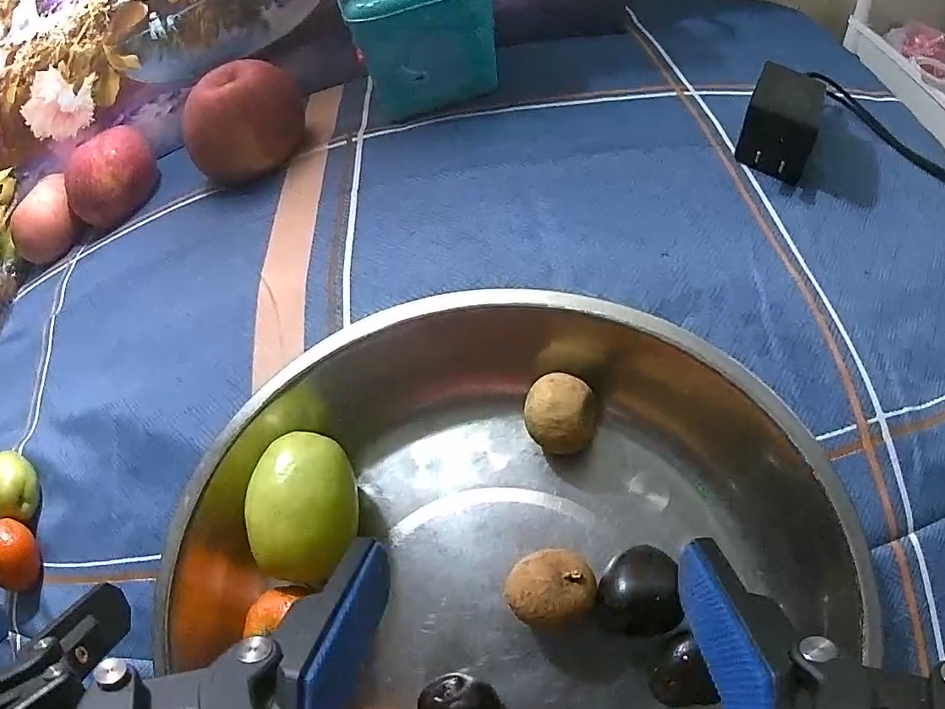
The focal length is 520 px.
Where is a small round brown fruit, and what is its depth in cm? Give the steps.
Pixel: (548, 589)
Edges: (507, 604), (592, 571)
Span in pixels = sqrt((592 - 507)^2 + (604 - 571)^2) = 91 px
Physical span ≈ 2.7 cm
Depth = focal length * physical span / span in pixels = 520 * 2.7 / 91 = 15.4 cm
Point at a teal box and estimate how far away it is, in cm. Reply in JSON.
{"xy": [422, 28], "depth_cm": 21.3}
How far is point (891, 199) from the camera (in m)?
0.221
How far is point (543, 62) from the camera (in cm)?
28.2
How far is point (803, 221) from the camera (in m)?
0.215
